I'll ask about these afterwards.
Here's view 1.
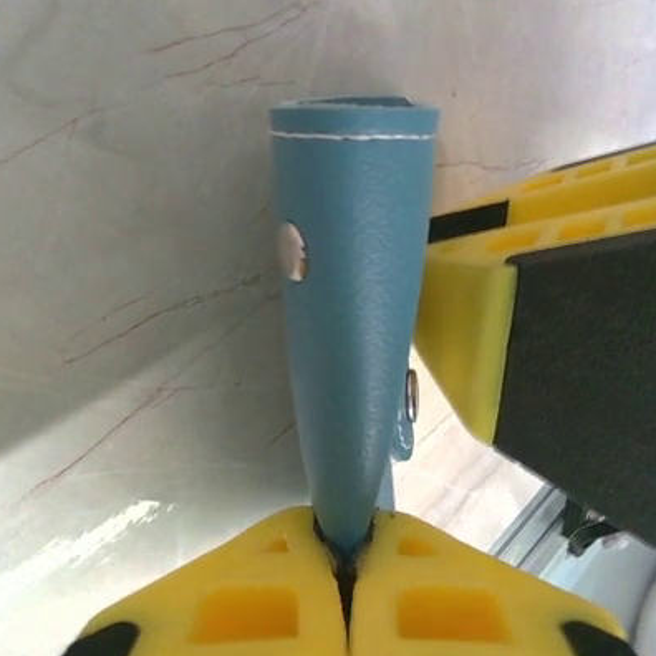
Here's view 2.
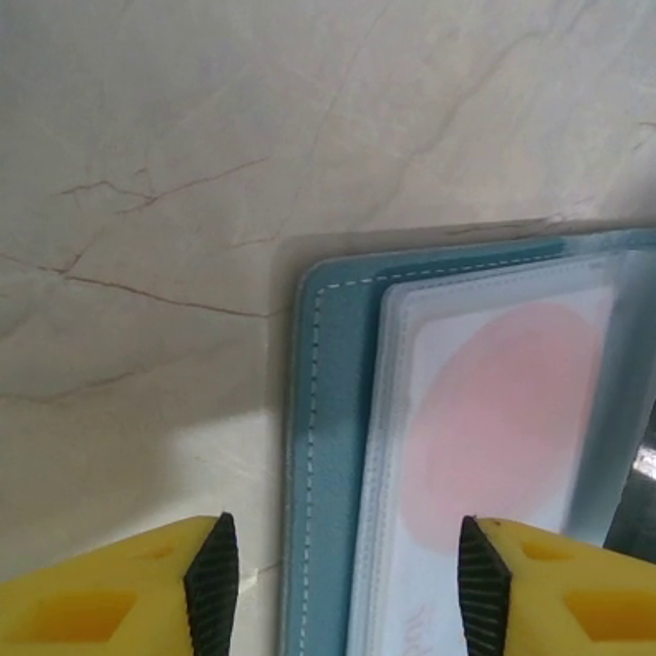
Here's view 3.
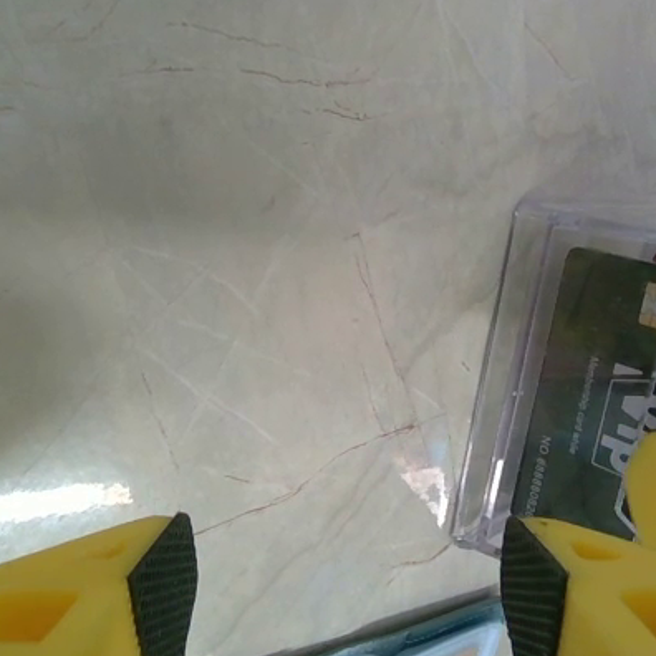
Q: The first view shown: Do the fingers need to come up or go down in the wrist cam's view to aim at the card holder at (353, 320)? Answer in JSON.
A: {"estimate": "up"}
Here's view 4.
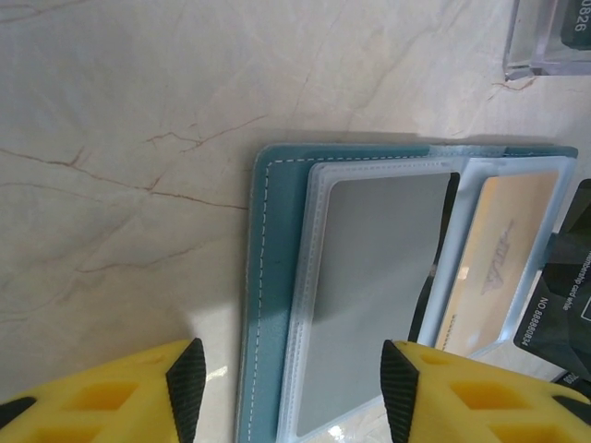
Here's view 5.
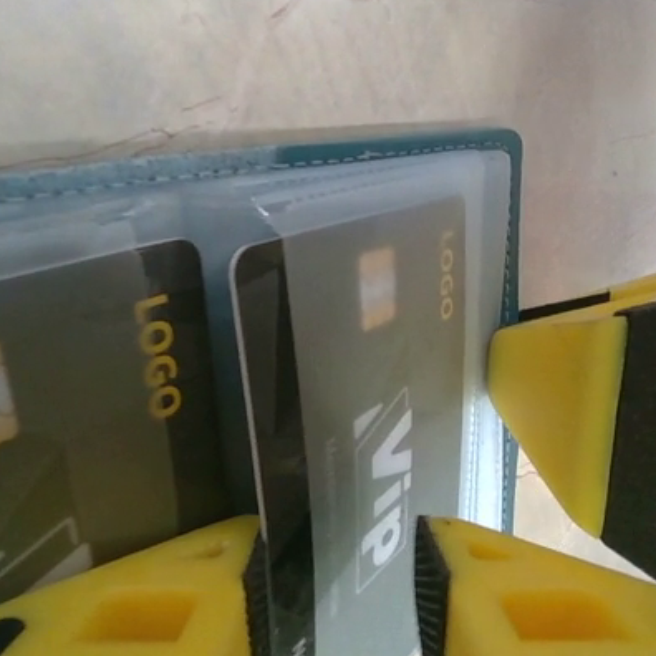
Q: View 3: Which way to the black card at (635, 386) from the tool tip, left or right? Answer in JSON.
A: {"estimate": "right"}
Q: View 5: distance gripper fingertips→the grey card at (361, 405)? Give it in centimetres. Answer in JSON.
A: {"estimate_cm": 2.1}
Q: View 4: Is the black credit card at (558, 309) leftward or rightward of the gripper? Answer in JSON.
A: {"estimate": "right"}
